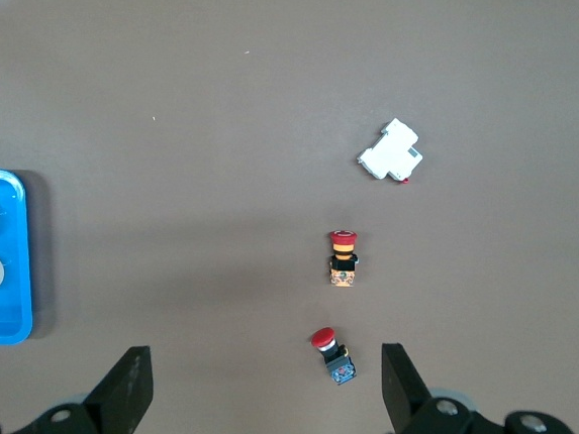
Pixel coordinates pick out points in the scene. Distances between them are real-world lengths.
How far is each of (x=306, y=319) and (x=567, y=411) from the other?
43.1 cm

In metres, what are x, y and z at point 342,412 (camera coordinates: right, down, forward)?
(0.083, 0.309, 0.620)

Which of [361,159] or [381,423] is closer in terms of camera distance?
[361,159]

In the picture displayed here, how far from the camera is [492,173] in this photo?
56.7 cm

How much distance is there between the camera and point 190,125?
0.575 metres

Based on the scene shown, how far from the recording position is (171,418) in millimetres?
631

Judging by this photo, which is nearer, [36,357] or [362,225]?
[362,225]

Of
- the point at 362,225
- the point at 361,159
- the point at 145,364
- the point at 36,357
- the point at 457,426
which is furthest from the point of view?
the point at 36,357

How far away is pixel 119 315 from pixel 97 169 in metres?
0.229

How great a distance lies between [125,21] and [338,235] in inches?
17.21

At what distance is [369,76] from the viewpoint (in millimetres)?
557

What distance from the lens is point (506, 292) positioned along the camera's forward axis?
1.926 feet

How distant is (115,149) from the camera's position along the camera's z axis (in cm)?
58.2

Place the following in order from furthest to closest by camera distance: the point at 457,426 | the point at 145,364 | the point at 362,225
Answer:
the point at 362,225 > the point at 145,364 > the point at 457,426

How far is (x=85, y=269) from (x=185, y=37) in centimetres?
38.3

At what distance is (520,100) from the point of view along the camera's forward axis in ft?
1.814

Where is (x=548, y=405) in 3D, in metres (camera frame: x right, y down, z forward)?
(0.403, 0.293, 0.606)

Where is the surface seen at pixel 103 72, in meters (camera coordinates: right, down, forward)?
(-0.273, -0.213, 0.569)

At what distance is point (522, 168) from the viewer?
56.4 cm

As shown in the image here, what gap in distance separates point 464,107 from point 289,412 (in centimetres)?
53.6

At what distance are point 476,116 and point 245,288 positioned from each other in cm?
42.6

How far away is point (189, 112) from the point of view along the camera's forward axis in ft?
1.878
